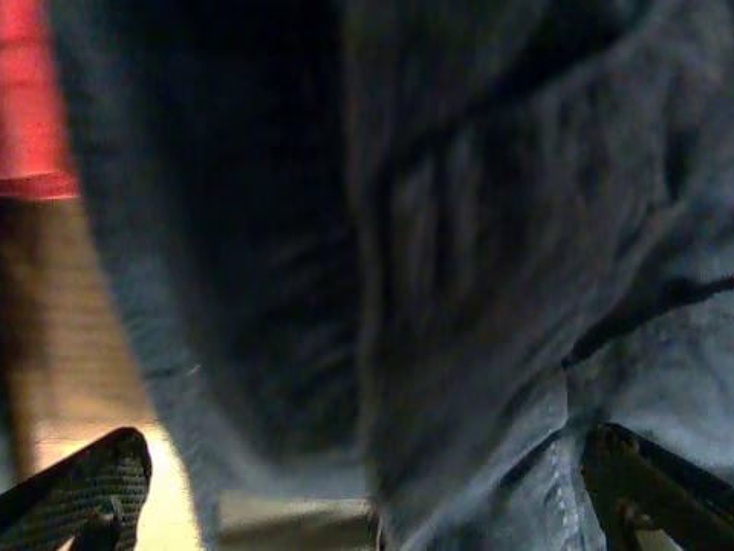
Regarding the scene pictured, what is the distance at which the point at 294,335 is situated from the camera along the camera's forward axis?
0.10m

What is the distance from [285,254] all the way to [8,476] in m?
0.07

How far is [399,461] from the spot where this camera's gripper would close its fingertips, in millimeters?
26

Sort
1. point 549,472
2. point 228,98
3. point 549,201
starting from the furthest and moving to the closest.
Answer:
point 549,472, point 549,201, point 228,98

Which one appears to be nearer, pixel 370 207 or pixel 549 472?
pixel 370 207

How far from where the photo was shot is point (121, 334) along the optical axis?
0.316ft

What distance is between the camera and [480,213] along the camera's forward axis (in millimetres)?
106

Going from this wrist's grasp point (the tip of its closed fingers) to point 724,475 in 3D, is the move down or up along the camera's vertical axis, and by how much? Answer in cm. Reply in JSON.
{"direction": "down", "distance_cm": 2.4}

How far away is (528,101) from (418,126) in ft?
0.08

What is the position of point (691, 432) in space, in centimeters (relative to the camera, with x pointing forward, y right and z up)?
(13.4, 8.9, -4.3)

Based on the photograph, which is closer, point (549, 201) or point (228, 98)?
point (228, 98)

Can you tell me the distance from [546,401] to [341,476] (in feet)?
0.17

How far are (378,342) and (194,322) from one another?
3.8cm

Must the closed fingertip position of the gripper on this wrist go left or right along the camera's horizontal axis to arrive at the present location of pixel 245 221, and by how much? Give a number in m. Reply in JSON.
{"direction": "left", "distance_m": 0.022}

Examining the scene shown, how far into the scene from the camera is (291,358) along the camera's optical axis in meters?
0.10

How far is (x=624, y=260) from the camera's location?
117 mm

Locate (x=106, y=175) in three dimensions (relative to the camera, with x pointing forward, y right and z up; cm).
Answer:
(8.4, -4.4, 1.7)

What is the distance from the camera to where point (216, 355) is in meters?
0.10

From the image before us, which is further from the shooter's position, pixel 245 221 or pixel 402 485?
pixel 402 485

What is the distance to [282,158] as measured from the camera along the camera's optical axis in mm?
91

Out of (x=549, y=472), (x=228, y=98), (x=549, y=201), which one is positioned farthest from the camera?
(x=549, y=472)

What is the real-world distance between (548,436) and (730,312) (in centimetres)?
5.7

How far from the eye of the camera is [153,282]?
9.4 centimetres

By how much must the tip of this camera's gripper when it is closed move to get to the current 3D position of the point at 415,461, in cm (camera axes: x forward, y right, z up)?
(2.4, 1.2, -1.1)

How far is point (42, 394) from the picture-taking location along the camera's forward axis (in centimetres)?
9.7

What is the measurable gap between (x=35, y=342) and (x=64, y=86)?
1.89 inches

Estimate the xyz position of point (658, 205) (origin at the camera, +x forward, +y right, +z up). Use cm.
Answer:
(11.4, 6.8, 1.6)
